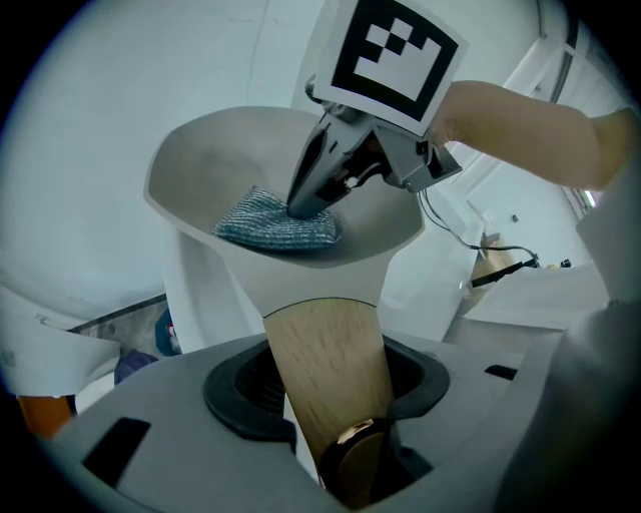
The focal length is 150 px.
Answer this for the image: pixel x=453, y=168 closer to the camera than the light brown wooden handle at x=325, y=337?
no

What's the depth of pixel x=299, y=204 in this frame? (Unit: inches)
It's roughly 5.8 in from the lens.

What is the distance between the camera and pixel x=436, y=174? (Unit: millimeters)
Roughly 120 mm from the viewpoint.

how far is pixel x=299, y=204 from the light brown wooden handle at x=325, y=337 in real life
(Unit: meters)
Estimated: 0.122 m.

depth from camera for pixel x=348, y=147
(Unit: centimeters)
Its depth is about 8.3 cm.

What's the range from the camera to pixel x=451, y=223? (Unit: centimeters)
Somewhere near 43.8 cm.

